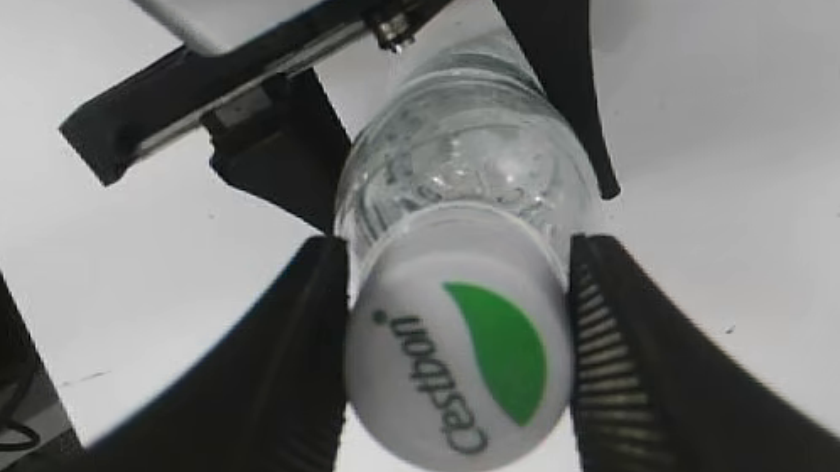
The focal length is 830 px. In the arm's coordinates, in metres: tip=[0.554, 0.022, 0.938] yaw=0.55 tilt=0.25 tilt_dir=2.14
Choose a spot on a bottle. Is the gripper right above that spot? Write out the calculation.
Bottle: at (452, 157)
Going straight down, the gripper lands at: (461, 298)
Error right in the image: about -0.001 m
Error up in the image: about 0.012 m
Image right, in the arm's axes = (cos(yaw), sin(yaw)) = (cos(0.55), sin(0.55)) = (0.853, 0.523)
Image up, in the arm's axes = (-sin(yaw), cos(yaw)) = (-0.523, 0.853)
Move = error right * image right + error up * image up = -0.001 * (0.853, 0.523) + 0.012 * (-0.523, 0.853) = (-0.007, 0.010) m
New position = tip + move = (0.554, 0.022) + (-0.007, 0.010) = (0.547, 0.032) m
Length of the move = sqrt((-0.007)^2 + 0.010^2) = 0.012 m
Lined up (within 0.02 m)? 0.012 < 0.02, so yes
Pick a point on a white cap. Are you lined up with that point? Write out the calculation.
White cap: at (459, 370)
Going straight down, the gripper lands at: (461, 298)
Error right in the image: about 0.000 m
Error up in the image: about -0.002 m
Image right, in the arm's axes = (cos(yaw), sin(yaw)) = (cos(0.55), sin(0.55)) = (0.853, 0.523)
Image up, in the arm's axes = (-sin(yaw), cos(yaw)) = (-0.523, 0.853)
Move = error right * image right + error up * image up = 0.000 * (0.853, 0.523) + (-0.002) * (-0.523, 0.853) = (0.001, -0.002) m
New position = tip + move = (0.554, 0.022) + (0.001, -0.002) = (0.555, 0.020) m
Length of the move = sqrt(0.001^2 + (-0.002)^2) = 0.002 m
Lined up (within 0.02 m)? 0.002 < 0.02, so yes
